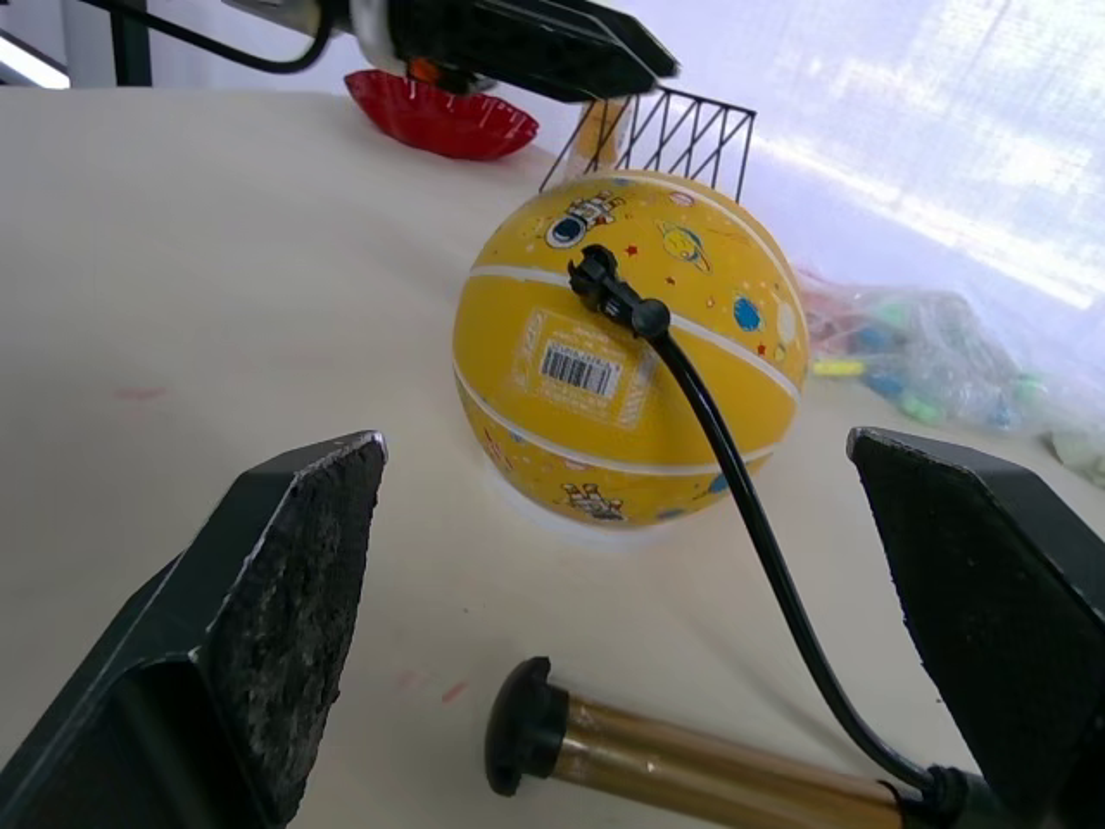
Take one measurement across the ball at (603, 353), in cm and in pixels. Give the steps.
Real size ≈ 15.8 cm
Opposite edges: (458, 388), (800, 307)
Apparent size = √((800 - 458)² + (388 - 307)²) = 351 px
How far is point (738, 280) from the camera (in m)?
0.276
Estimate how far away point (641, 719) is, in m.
0.250
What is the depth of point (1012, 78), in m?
0.664
